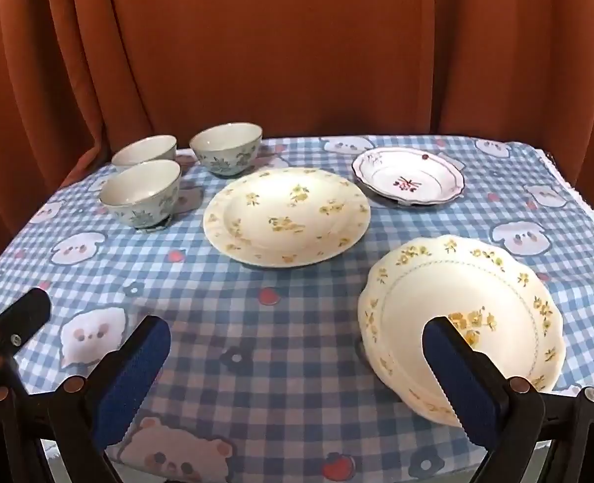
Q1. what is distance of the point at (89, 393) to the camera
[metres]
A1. About 0.059 metres.

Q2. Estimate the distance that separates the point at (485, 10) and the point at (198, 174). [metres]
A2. About 0.673 metres.

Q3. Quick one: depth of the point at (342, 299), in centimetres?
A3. About 30.7 centimetres.

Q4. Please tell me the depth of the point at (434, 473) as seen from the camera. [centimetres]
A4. About 16.6 centimetres.

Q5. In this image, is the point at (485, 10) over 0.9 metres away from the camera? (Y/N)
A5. N.

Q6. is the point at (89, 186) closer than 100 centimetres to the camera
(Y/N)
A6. Y.

